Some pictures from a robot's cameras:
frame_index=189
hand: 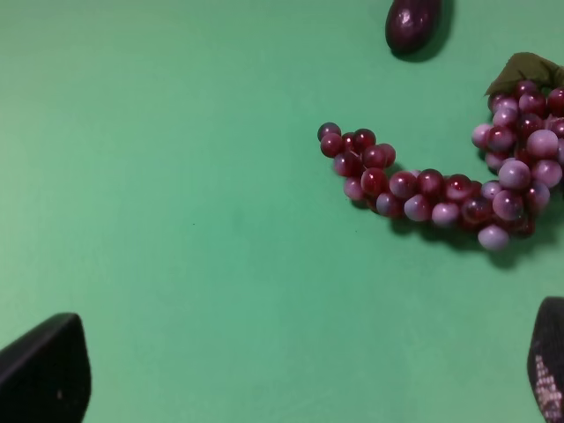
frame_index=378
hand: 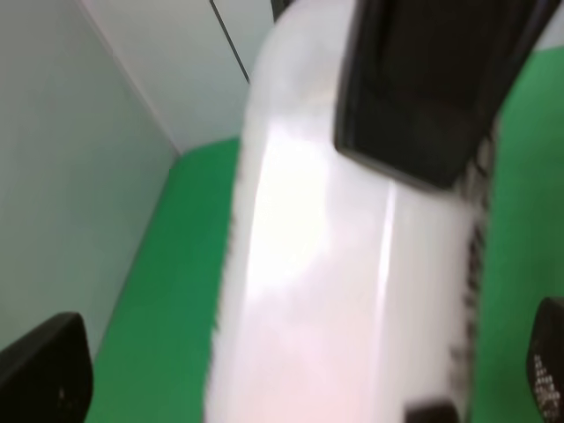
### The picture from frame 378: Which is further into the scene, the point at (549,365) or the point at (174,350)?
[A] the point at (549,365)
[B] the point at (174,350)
[B] the point at (174,350)

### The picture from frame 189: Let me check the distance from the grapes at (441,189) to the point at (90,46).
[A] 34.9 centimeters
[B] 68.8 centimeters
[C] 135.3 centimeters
[A] 34.9 centimeters

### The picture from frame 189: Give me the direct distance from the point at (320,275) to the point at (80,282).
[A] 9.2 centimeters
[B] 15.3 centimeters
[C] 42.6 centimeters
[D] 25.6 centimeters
[B] 15.3 centimeters

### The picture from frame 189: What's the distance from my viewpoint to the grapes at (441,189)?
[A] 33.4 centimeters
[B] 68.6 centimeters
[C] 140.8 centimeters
[A] 33.4 centimeters

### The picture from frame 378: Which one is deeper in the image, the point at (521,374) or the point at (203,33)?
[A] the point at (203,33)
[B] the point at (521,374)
[A] the point at (203,33)

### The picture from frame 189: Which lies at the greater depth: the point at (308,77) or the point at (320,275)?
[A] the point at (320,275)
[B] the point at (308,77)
[B] the point at (308,77)

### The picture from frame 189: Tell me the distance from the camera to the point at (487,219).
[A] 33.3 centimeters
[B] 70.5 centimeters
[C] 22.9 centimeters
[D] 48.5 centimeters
[A] 33.3 centimeters

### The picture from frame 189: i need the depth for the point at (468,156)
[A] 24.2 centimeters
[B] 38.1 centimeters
[B] 38.1 centimeters

